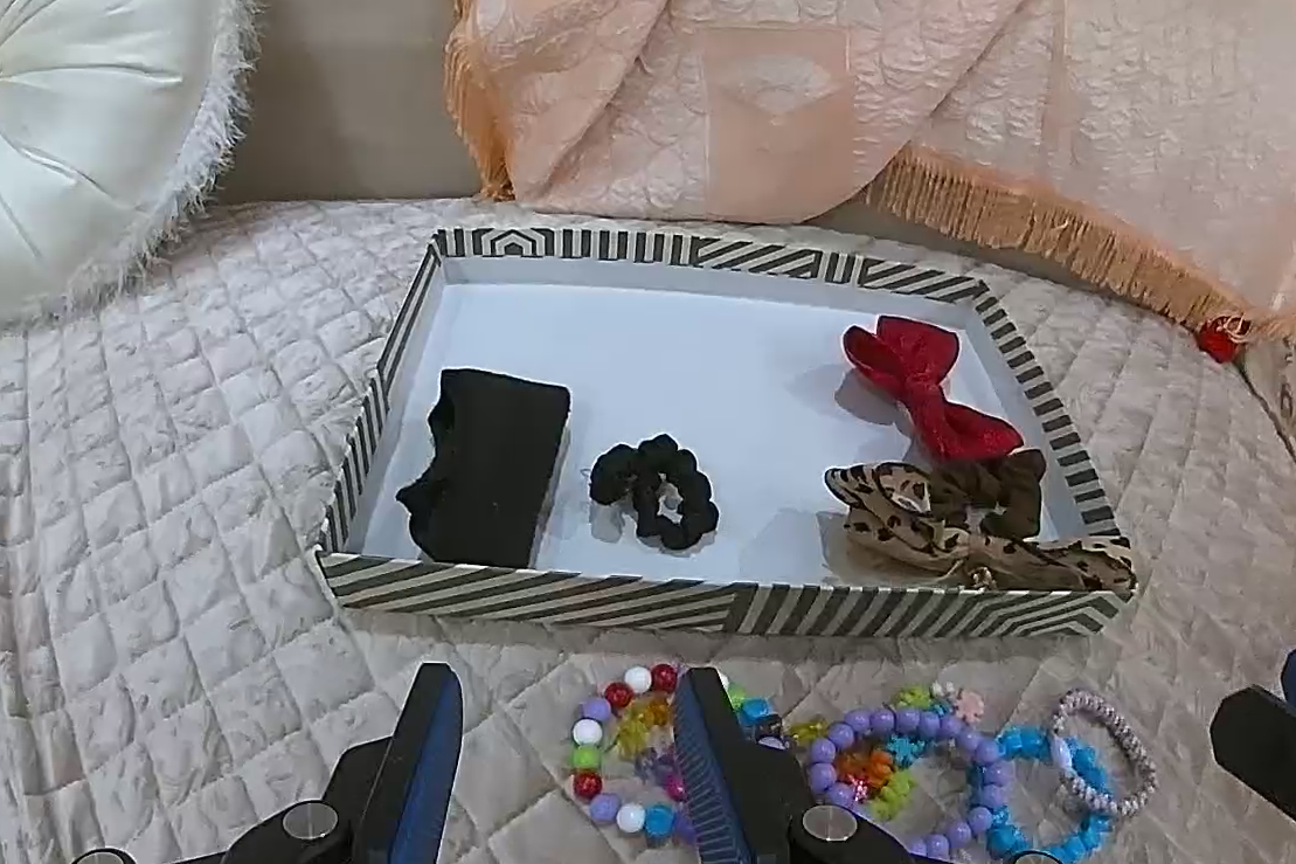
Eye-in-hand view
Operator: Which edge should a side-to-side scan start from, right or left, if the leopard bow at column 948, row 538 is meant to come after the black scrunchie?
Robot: left
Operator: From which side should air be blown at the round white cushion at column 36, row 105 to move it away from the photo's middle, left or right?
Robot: right
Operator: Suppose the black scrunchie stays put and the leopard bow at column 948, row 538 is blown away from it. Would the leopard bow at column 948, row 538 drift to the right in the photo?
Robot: yes
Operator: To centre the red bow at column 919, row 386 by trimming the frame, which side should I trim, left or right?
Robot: left
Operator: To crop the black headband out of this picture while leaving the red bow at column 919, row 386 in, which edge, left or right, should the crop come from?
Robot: left
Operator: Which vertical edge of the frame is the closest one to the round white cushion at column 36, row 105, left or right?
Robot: left
